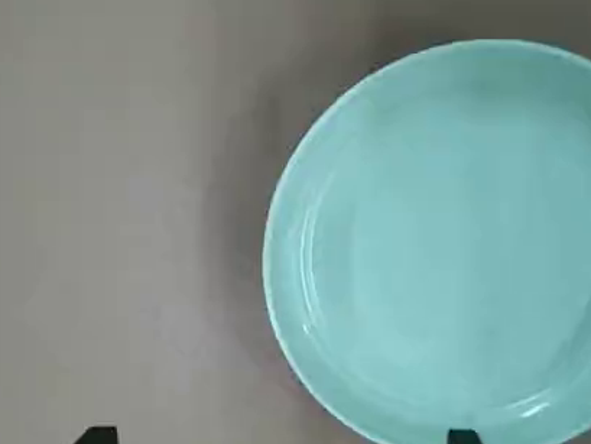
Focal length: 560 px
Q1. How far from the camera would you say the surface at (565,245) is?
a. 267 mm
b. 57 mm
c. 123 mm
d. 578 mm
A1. a

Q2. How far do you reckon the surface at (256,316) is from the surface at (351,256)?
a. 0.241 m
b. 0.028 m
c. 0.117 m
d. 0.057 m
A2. d

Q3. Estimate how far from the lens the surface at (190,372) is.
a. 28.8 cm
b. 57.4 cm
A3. a

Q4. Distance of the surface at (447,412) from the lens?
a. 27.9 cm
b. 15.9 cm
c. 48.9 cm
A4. a

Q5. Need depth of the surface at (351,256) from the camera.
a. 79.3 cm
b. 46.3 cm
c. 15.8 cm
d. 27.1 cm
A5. d

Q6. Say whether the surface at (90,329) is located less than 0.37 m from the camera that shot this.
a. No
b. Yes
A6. b

